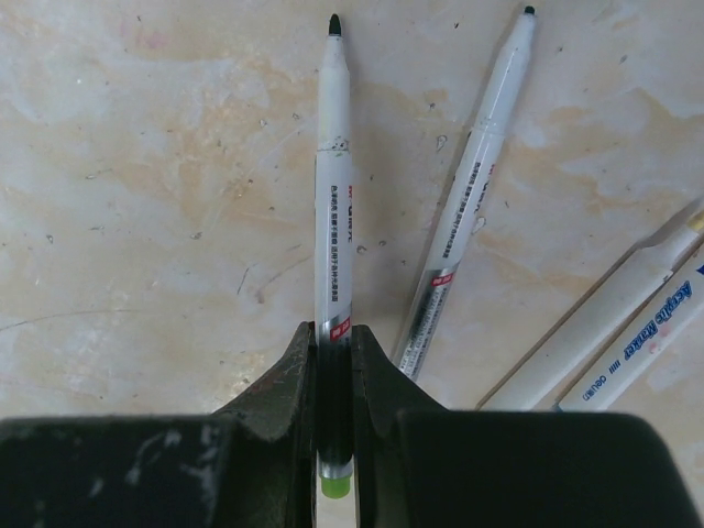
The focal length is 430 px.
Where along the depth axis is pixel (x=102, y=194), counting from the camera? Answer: 137 mm
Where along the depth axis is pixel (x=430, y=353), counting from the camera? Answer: 165 mm
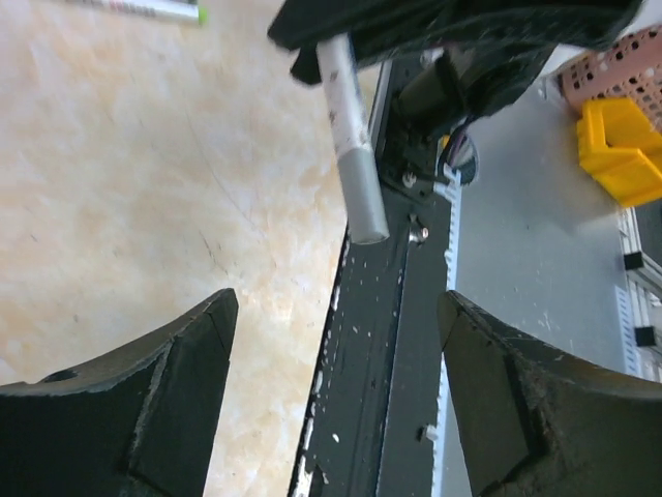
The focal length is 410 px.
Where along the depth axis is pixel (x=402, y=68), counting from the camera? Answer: 440 mm
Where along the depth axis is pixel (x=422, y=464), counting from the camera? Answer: 308 mm
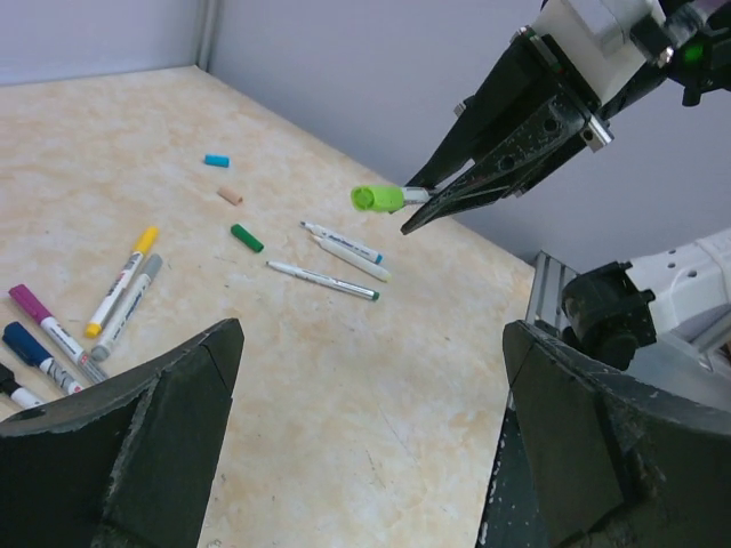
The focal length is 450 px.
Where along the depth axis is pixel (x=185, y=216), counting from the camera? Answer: 494 mm
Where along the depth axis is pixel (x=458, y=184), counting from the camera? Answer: 274 mm
